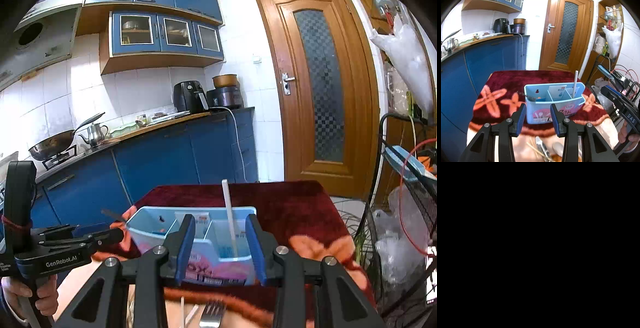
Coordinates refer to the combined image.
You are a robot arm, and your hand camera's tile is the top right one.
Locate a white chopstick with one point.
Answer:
[575,83]

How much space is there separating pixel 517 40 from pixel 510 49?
21.8 cm

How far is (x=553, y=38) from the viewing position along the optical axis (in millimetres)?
1185

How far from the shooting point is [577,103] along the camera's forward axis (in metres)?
0.193

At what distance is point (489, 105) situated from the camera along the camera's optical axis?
0.224m

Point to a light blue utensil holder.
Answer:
[552,100]

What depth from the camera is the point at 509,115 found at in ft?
0.712

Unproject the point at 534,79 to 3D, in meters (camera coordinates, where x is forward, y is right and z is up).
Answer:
(0.396, -0.030, 0.005)

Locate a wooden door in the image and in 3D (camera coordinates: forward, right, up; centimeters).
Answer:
(565, 37), at (115.0, 44.1, 77.1)

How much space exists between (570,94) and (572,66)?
52.21 inches

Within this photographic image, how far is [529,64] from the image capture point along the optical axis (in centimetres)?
163.4

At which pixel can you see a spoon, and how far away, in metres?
(557, 147), 0.143 metres

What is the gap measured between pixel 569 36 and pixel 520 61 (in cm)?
99.1

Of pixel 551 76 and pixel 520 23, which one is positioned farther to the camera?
pixel 520 23

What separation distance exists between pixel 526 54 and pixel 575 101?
4.996 feet

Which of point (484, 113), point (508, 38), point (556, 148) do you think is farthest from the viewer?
point (508, 38)

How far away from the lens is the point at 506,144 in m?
0.039

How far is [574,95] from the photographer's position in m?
0.266

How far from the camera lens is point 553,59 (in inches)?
55.29

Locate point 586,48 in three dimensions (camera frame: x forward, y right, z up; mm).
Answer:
(1171, 856, 627)

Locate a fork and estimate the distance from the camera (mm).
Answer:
[527,96], 160 mm

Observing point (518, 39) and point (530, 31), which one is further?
point (530, 31)
